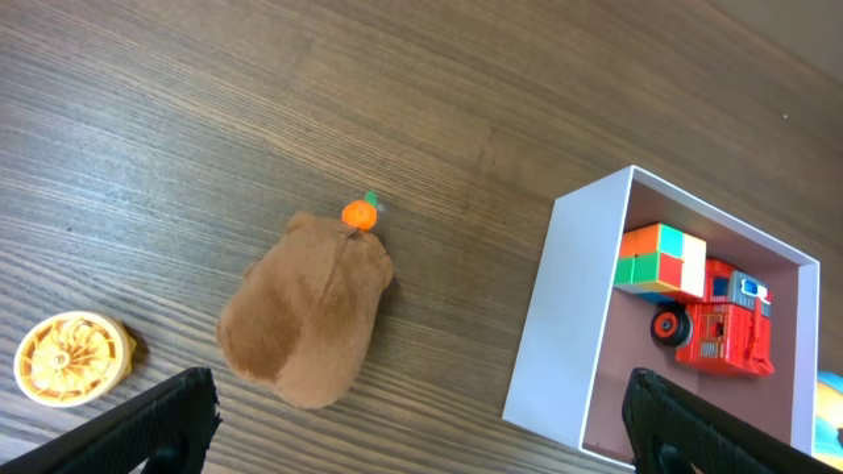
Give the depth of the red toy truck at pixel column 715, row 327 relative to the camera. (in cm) 34 cm
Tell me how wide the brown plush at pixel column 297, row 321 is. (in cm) 8 cm
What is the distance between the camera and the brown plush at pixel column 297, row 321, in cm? 22 cm
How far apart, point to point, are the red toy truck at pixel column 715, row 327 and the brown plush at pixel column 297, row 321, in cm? 32 cm
